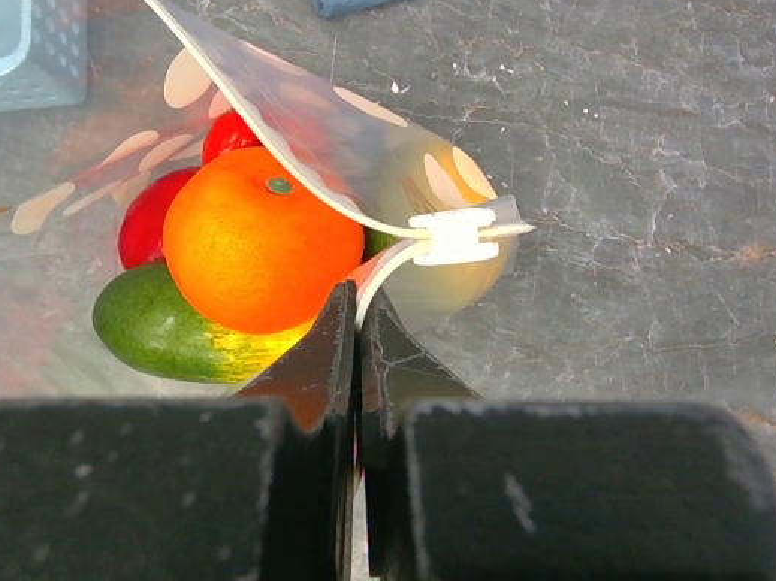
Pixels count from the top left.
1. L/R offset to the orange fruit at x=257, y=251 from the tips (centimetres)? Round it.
The left-right offset of the orange fruit at x=257, y=251 with respect to the end effector is 4 centimetres to the left.
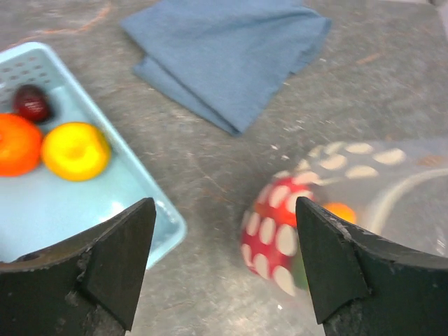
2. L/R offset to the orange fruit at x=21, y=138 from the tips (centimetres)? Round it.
The left-right offset of the orange fruit at x=21, y=138 with respect to the end effector is 24 centimetres to the left.
